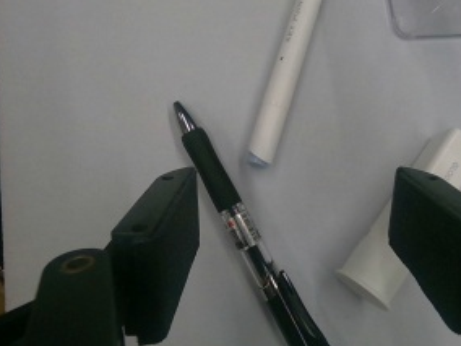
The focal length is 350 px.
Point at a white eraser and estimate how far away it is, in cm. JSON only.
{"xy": [375, 267], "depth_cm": 14.5}
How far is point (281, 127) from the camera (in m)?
0.163
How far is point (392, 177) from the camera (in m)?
0.178
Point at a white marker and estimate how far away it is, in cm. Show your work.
Location: (288, 70)
Opposite edges: (275, 63), (300, 71)
Apparent size = sqrt((300 - 275)**2 + (71 - 63)**2) = 26 px
Real size ~ 1.2 cm
Depth = focal length * real size / apparent size = 350 * 1.2 / 26 = 16.2 cm
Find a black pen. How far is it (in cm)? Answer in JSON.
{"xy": [247, 234], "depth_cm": 15.3}
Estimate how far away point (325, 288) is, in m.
0.164
